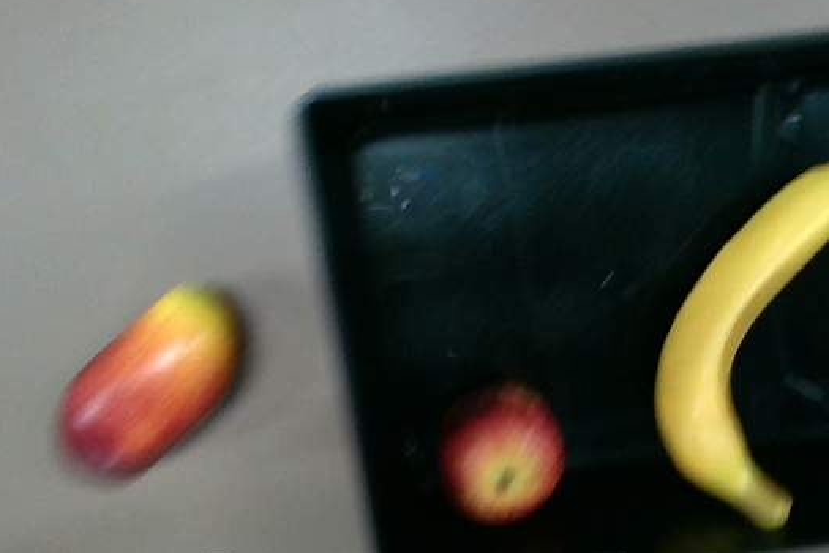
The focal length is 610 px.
* **grip width for the apple at pixel column 502, row 441:** 0.069 metres
* **camera-to-apple at pixel column 502, row 441 distance:** 0.321 metres
* **the yellow banana at pixel column 796, row 221 distance to camera:** 0.320 metres
